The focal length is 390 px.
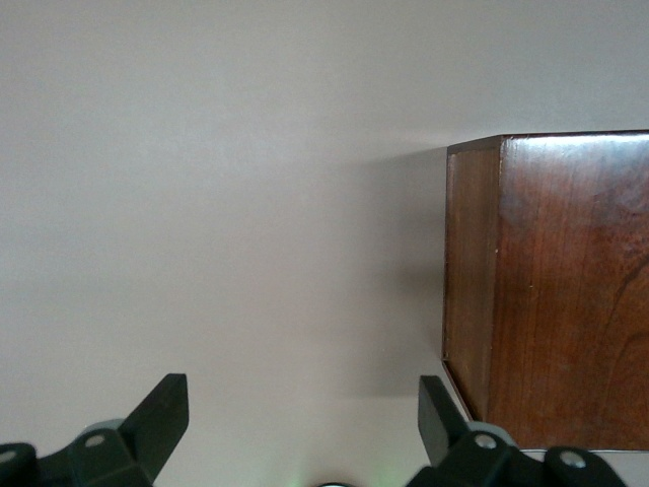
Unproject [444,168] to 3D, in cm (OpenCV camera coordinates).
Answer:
(17.5, -11.8, 58.6)

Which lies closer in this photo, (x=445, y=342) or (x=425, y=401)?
(x=425, y=401)

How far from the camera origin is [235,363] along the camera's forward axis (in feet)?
2.180

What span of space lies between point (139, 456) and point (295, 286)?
511 mm

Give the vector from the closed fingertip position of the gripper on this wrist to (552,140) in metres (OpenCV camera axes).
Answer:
(0.224, -0.165, 0.208)

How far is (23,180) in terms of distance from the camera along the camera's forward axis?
620 mm

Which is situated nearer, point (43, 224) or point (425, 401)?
point (425, 401)

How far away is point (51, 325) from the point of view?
66.7cm

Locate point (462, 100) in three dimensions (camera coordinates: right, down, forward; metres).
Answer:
(0.196, -0.213, 0.567)

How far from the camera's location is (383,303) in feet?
2.072

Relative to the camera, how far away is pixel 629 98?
0.556 metres

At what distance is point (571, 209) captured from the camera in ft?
1.256

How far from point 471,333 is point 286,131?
1.255 feet

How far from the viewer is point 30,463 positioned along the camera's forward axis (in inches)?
4.10

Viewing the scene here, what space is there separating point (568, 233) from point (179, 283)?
549mm

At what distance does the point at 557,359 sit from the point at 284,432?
1.533ft

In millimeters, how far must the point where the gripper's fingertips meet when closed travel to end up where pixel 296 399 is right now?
546

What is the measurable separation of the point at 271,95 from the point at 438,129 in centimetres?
25.1

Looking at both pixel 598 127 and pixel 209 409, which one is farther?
pixel 209 409

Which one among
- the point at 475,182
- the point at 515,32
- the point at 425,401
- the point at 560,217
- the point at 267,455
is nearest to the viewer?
the point at 425,401

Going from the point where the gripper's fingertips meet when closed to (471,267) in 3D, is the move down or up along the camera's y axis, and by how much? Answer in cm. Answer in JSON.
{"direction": "up", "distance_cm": 3.8}

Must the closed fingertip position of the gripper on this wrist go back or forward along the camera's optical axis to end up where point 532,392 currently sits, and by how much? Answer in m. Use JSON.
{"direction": "forward", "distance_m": 0.257}

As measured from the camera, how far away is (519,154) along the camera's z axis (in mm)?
376

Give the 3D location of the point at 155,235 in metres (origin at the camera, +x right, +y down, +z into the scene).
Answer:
(-0.276, -0.019, 0.628)

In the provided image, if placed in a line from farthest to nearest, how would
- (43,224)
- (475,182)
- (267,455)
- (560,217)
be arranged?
(267,455)
(43,224)
(475,182)
(560,217)

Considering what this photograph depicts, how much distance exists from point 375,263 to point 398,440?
0.319 meters

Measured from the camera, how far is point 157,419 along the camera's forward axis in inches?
5.00
